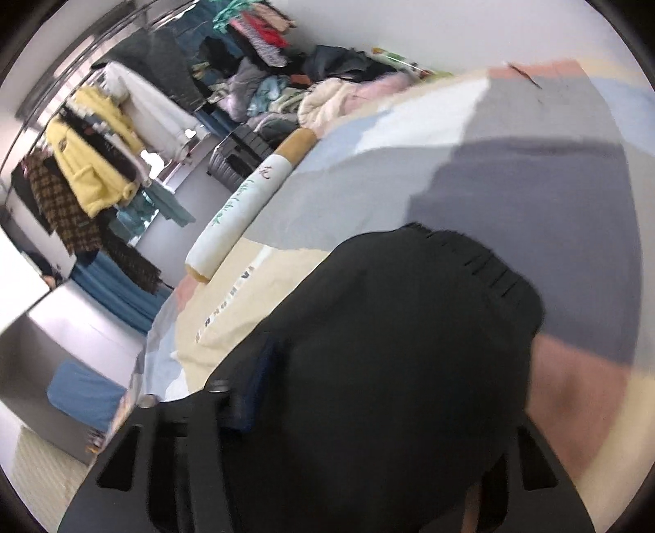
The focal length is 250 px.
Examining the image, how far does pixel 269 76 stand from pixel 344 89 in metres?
0.566

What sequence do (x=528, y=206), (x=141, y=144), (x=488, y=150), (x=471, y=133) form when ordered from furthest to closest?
1. (x=141, y=144)
2. (x=471, y=133)
3. (x=488, y=150)
4. (x=528, y=206)

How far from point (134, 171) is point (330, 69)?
3.662ft

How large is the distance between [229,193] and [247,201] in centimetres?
156.4

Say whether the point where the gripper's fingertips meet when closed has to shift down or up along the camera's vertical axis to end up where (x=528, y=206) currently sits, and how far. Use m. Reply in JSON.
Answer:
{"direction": "up", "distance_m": 0.081}

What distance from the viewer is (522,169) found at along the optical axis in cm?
13.5

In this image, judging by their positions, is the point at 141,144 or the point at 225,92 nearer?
the point at 141,144

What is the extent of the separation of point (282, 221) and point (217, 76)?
1572mm

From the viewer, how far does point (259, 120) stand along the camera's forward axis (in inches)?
54.36

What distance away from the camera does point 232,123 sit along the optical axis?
152.1cm

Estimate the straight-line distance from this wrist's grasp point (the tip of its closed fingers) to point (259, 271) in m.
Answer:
0.230

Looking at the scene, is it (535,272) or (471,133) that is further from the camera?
(471,133)

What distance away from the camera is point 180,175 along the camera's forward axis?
1.570m

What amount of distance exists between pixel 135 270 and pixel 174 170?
0.950m

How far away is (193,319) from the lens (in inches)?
16.77

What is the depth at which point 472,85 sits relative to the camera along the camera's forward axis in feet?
0.798

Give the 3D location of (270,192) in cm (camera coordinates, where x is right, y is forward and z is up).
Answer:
(-11.5, 51.4, 17.3)

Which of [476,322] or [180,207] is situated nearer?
[476,322]

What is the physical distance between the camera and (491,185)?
0.508ft

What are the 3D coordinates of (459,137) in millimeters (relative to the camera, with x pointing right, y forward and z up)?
(142, 209, 142)

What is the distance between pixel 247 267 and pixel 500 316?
352 mm

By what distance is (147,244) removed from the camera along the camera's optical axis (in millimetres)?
1584

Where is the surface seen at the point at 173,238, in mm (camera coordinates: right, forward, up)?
(-1171, 1694, 271)

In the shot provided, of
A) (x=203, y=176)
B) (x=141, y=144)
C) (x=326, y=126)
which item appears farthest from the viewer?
(x=203, y=176)

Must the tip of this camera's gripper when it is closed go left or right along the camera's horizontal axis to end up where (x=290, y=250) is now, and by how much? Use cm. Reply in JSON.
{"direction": "left", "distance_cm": 4.4}

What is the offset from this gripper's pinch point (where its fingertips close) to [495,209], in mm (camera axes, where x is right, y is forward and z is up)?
(119, 14, 81)

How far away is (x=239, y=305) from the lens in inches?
12.35
